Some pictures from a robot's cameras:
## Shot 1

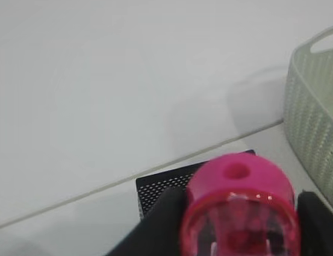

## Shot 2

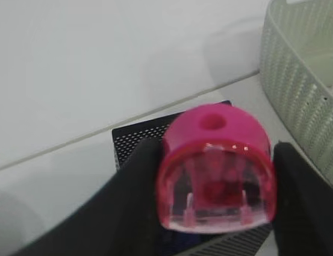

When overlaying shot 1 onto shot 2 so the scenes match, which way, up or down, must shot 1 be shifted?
Up.

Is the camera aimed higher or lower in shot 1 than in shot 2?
Higher.

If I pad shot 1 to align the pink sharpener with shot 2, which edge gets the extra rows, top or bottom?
Bottom.

